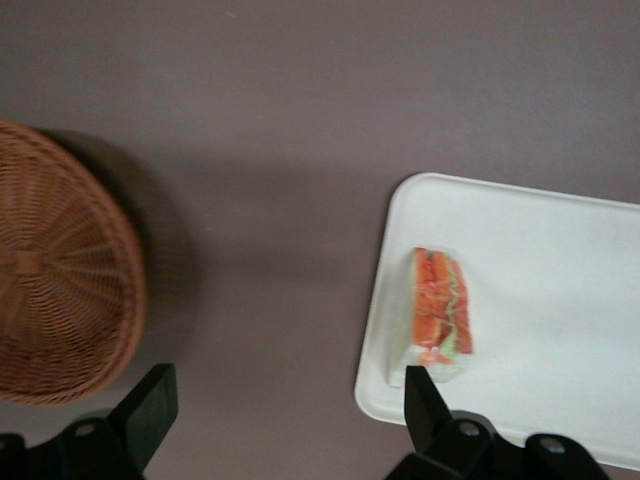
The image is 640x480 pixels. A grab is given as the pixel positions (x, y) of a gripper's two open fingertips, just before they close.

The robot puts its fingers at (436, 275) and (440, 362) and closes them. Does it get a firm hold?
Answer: No

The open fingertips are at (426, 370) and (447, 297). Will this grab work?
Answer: No

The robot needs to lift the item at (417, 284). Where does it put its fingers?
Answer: [[398, 329], [479, 324]]

